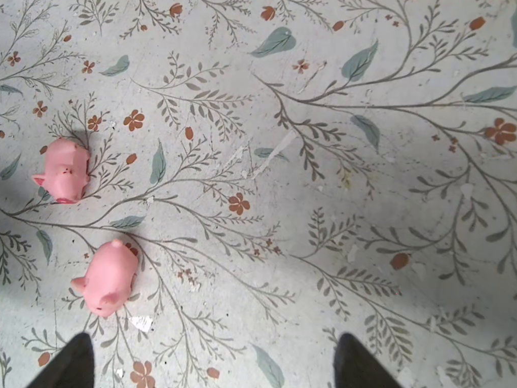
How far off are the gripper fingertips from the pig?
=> Around 14.5 cm
